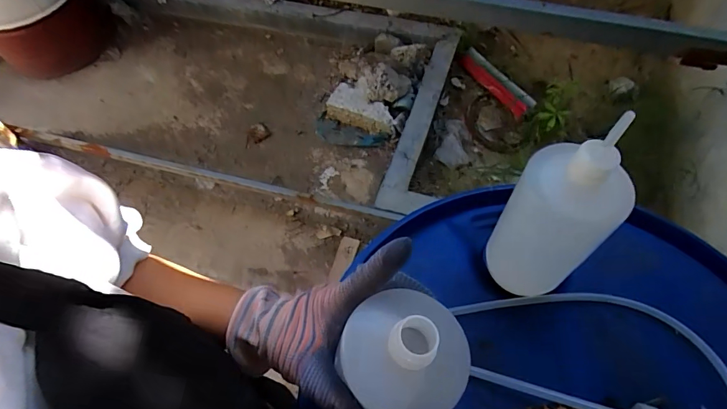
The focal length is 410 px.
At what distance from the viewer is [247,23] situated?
237.5 centimetres

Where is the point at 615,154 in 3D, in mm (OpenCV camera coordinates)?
(192, -38, 312)

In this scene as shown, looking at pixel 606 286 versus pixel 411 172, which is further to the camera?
pixel 411 172

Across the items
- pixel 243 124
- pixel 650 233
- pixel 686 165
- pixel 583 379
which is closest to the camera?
pixel 583 379

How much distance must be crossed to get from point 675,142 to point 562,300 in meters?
1.582

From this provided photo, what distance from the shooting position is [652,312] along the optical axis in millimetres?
449

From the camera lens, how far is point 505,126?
1.865m

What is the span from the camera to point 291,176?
1892 millimetres

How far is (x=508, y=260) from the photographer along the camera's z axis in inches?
17.19

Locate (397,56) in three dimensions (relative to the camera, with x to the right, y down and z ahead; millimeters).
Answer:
(166, -722, 2008)

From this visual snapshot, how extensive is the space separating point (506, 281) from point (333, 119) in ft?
5.188

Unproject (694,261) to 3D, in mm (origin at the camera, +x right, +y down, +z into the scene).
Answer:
(398, 69, 494)

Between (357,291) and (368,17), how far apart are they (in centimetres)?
213.5

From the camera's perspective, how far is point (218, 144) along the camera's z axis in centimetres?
199.9

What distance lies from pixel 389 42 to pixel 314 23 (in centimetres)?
47.0

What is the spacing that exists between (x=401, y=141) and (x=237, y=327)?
1455mm

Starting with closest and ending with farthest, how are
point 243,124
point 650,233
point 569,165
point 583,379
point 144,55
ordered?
point 569,165 → point 583,379 → point 650,233 → point 243,124 → point 144,55

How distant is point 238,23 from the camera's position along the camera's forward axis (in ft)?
7.820

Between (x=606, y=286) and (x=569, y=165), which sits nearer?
(x=569, y=165)

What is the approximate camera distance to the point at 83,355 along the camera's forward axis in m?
0.213

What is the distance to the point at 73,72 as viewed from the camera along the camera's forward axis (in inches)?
87.71

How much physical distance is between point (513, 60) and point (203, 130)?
1595 millimetres
